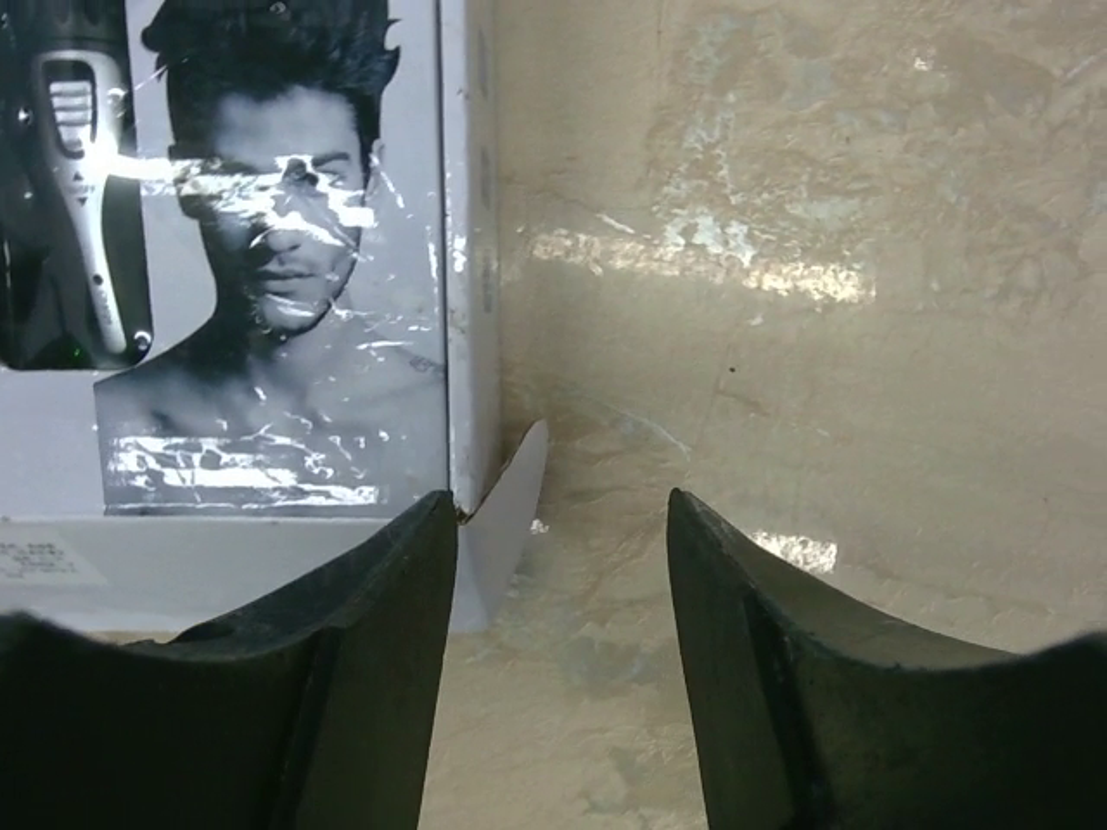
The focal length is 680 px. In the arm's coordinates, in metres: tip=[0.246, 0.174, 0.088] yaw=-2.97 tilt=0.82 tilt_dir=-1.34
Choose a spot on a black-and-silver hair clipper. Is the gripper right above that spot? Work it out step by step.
Black-and-silver hair clipper: pixel (75, 289)
Going straight down, the gripper lands at: (580, 466)
Error right in the picture ≈ -0.120 m
Error up in the picture ≈ 0.051 m
Picture right, in the arm's axes = (cos(yaw), sin(yaw)) = (cos(-2.97), sin(-2.97)) = (-0.985, -0.171)
Picture up, in the arm's axes = (-sin(yaw), cos(yaw)) = (0.171, -0.985)
Move = error right × picture right + error up × picture up = -0.120 × (-0.985, -0.171) + 0.051 × (0.171, -0.985) = (0.127, -0.030) m
Target = tip + move = (0.246, 0.174) + (0.127, -0.030) = (0.373, 0.144) m
Length of the move = √(0.127² + (-0.030)²) = 0.130 m
Lined up (within 0.02 m)? 0.130 ≥ 0.02, so no
